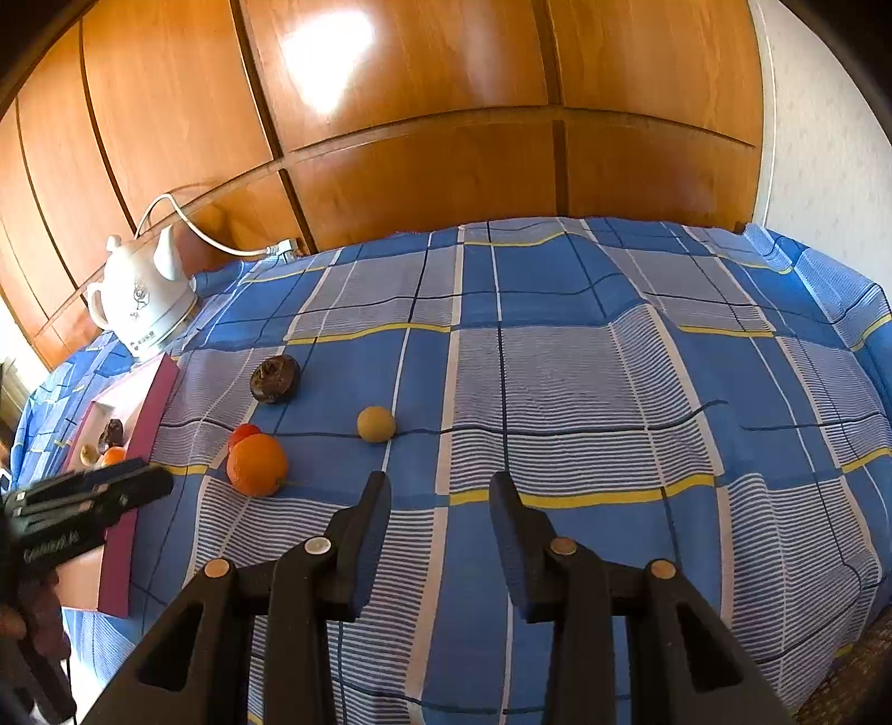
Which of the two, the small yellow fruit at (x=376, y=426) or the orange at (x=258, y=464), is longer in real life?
The orange.
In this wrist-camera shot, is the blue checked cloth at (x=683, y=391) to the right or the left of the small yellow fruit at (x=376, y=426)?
Right.
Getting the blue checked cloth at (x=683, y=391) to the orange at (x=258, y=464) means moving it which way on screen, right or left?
Left.
